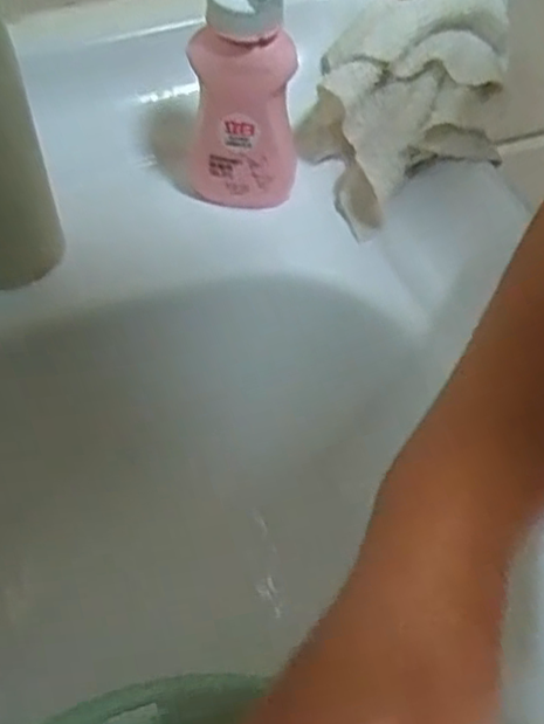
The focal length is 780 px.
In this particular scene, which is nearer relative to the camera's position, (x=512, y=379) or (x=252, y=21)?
(x=512, y=379)

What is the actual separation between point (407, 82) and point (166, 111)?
4.64 inches

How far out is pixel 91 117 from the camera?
0.40 metres

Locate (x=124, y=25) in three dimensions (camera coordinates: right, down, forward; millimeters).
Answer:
(-72, -162, 400)

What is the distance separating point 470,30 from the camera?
1.314 ft

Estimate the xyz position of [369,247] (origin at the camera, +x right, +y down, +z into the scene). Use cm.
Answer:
(4.6, -5.4, 38.1)

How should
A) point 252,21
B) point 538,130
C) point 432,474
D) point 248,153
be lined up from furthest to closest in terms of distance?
point 538,130 > point 248,153 > point 252,21 > point 432,474

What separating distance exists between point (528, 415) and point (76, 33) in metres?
0.28

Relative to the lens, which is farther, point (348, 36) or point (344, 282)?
point (348, 36)

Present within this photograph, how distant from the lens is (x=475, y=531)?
221mm

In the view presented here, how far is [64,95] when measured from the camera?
39.3 centimetres

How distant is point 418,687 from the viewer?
0.656 feet

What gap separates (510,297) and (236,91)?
14.6 centimetres

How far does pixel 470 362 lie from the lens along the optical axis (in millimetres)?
277

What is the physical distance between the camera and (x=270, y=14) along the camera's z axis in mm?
320

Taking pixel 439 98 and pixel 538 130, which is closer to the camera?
pixel 439 98

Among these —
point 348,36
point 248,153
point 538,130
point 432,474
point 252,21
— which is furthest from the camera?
point 538,130

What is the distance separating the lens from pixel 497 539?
0.23 meters

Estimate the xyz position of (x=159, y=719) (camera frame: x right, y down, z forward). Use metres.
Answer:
(-0.042, 0.133, 0.276)

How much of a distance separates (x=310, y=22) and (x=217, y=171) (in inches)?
4.25

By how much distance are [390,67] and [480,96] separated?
45 millimetres

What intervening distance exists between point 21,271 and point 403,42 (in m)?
0.20

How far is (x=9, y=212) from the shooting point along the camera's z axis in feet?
1.08
